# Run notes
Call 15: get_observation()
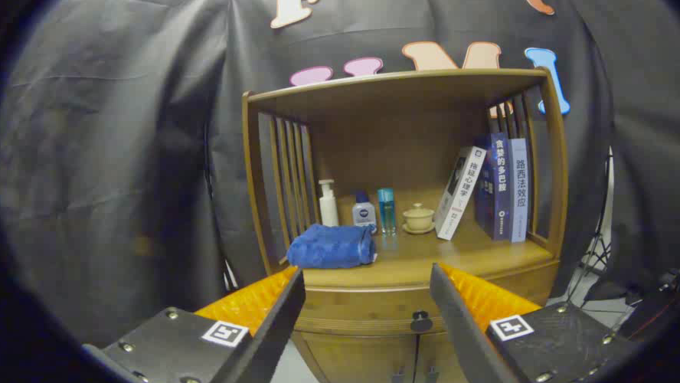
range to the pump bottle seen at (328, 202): 26.2in.
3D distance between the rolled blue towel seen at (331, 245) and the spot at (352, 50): 26.7in.
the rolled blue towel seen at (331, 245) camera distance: 18.6in.
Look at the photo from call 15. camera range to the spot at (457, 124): 25.2in.
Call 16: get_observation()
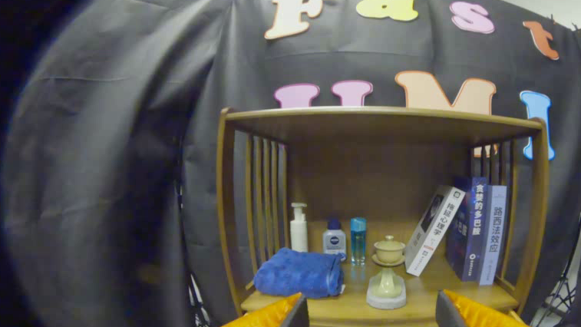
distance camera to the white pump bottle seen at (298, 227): 24.6in.
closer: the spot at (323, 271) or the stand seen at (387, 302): The stand seen at (387, 302).
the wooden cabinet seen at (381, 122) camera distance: 16.1in.
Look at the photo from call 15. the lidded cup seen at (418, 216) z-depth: 23.6in.
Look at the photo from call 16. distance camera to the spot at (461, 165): 23.2in.
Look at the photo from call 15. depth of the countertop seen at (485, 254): 16.6in.
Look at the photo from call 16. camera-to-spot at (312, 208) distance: 27.6in.
